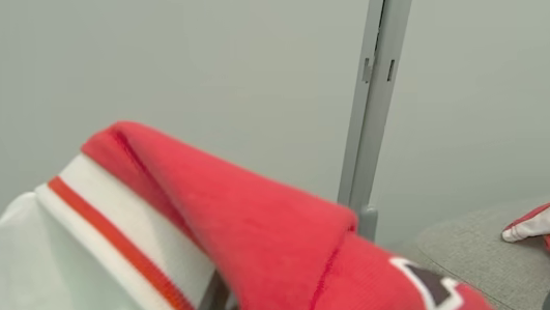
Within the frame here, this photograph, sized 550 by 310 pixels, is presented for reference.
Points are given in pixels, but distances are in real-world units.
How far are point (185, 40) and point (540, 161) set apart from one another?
88.1cm

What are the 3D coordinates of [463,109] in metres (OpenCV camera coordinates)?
(0.341, -0.080, 0.947)

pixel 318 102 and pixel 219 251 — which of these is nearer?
pixel 219 251

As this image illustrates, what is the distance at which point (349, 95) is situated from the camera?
79.5cm

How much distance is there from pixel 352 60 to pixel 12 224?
0.699 m

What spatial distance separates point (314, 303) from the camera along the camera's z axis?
0.250 ft

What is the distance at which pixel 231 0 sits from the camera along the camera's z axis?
2.110 feet

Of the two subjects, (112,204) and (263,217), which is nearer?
(263,217)

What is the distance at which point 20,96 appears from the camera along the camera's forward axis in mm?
538

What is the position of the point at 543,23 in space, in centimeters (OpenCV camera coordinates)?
(49.4, -24.0, 98.3)

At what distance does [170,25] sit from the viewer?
0.608 m

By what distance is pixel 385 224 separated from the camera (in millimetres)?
942

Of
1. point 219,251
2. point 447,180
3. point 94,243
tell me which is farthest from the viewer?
point 447,180

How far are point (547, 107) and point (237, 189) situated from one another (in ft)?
3.759

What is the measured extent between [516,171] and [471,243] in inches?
24.20

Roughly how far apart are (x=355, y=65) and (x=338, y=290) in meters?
0.729

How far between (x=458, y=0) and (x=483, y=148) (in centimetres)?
31.2

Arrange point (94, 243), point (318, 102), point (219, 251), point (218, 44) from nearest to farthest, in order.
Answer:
point (219, 251) → point (94, 243) → point (218, 44) → point (318, 102)

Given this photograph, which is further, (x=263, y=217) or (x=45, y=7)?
(x=45, y=7)

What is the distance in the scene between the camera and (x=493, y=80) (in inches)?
37.98

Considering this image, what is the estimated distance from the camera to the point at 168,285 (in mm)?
98

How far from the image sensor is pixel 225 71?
0.667m

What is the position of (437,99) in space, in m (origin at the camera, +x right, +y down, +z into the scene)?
(0.279, -0.094, 0.900)
